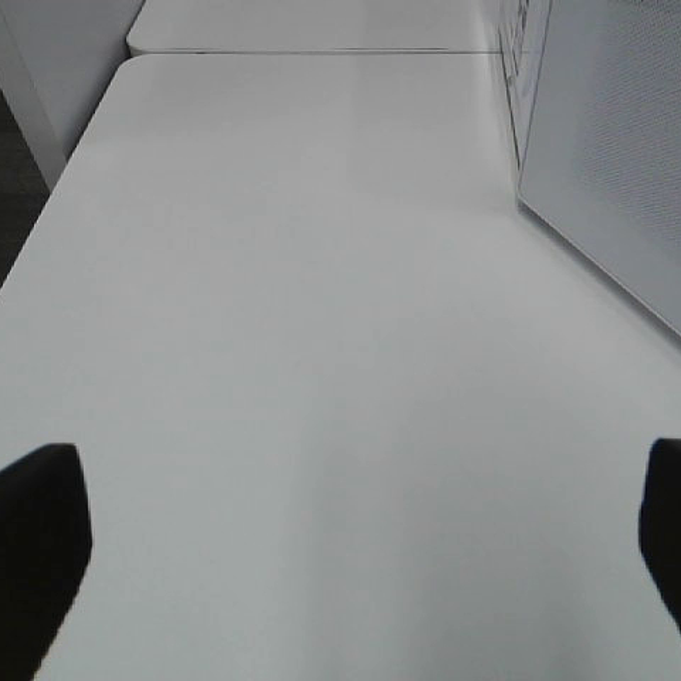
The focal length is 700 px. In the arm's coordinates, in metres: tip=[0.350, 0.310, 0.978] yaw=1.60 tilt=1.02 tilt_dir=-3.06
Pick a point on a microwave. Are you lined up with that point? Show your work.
Microwave: at (667, 117)
Where the gripper would land if lowered straight down: below the image
Error right in the image ≈ 0.151 m
Error up in the image ≈ 0.259 m
Image right, in the arm's axes = (cos(yaw), sin(yaw)) = (cos(1.60), sin(1.60)) = (-0.029, 1.000)
Image up, in the arm's axes = (-sin(yaw), cos(yaw)) = (-1.000, -0.029)
Move = error right × image right + error up × image up = 0.151 × (-0.029, 1.000) + 0.259 × (-1.000, -0.029) = (-0.263, 0.143) m
New position = tip + move = (0.350, 0.310) + (-0.263, 0.143) = (0.087, 0.453) m
Distance to move = √((-0.263)² + 0.143²) = 0.299 m
Lined up (within 0.02 m)? 0.299 ≥ 0.02, so no
